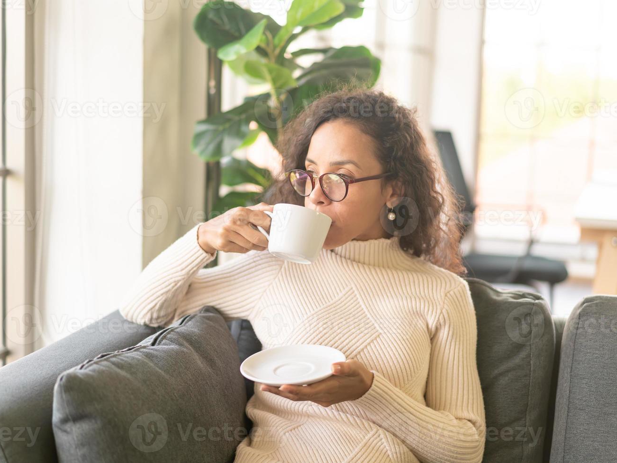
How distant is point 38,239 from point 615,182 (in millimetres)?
3186

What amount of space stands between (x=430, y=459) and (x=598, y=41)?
173 inches

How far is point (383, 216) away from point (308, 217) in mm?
369

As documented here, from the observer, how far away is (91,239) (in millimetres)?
2435

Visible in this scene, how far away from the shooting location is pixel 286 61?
2385 millimetres

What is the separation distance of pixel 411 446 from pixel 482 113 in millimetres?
4144

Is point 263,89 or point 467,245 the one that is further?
point 467,245

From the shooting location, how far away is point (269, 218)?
4.78 ft

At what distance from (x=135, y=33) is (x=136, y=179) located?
1.66 feet

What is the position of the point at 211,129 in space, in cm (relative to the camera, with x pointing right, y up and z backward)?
(-34, 36, -233)

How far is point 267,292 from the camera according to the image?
5.13 feet

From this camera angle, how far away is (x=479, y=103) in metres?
5.08

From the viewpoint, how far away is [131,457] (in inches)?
42.3

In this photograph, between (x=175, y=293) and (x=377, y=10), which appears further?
(x=377, y=10)

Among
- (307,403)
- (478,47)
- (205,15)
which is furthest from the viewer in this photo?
(478,47)

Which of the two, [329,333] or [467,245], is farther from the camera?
[467,245]

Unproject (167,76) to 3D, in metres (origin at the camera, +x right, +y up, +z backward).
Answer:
(-0.54, 0.59, -2.53)

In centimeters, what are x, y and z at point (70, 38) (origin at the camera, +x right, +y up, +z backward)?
(-83, 67, -229)

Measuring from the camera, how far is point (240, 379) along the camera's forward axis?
148 centimetres

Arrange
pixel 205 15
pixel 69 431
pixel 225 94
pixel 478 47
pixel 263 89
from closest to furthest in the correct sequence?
1. pixel 69 431
2. pixel 205 15
3. pixel 225 94
4. pixel 263 89
5. pixel 478 47

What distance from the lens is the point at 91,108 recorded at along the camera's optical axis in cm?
235

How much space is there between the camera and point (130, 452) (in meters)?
1.07

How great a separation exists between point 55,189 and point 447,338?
5.11 feet
